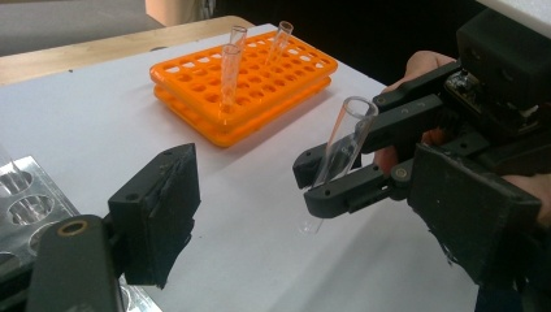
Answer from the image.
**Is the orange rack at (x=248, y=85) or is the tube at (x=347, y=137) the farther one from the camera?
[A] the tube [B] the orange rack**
B

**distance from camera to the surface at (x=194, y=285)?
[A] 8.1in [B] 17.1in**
A

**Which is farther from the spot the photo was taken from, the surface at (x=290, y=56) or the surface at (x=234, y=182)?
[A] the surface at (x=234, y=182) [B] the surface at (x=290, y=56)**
B

